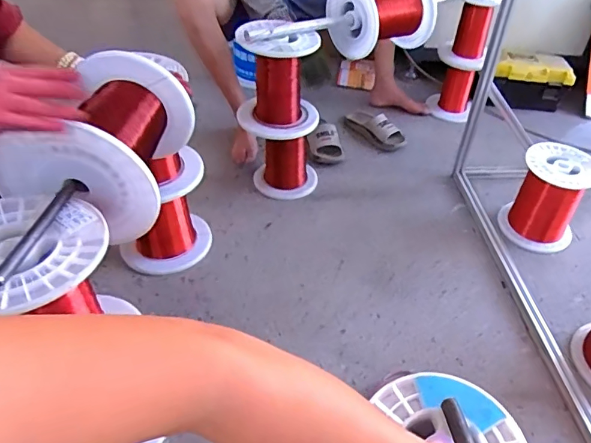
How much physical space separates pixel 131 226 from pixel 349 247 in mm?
645

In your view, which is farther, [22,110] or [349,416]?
[22,110]

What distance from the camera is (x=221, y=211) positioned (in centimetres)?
132.2

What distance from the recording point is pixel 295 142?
4.009ft

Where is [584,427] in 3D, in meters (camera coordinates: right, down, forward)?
(0.576, 0.412, 0.859)

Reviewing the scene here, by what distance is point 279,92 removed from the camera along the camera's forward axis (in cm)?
115.8

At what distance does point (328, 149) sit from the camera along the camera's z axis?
145.9 centimetres

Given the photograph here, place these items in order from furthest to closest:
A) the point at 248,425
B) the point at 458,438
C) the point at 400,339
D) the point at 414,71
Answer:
1. the point at 414,71
2. the point at 400,339
3. the point at 458,438
4. the point at 248,425

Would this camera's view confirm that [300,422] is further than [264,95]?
No

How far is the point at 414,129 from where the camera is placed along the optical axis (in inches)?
63.29

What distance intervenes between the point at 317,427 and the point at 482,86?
1.230 m

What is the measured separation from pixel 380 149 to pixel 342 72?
20.64 inches

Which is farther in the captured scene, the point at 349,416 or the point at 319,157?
the point at 319,157

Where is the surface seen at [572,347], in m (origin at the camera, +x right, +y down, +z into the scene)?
(0.626, 0.285, 0.974)

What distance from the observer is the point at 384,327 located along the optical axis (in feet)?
3.410

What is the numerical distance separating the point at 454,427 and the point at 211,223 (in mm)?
955

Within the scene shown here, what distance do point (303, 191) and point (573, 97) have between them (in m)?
1.220

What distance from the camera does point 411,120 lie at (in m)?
1.667

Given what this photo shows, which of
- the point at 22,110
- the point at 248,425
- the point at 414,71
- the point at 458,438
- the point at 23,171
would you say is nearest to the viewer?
the point at 248,425

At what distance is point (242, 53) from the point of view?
174.8 centimetres

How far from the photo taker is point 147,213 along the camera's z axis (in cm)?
69.7

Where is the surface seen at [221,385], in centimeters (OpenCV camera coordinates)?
(-3.9, 9.2, 27.1)

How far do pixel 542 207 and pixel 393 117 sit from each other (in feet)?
2.153
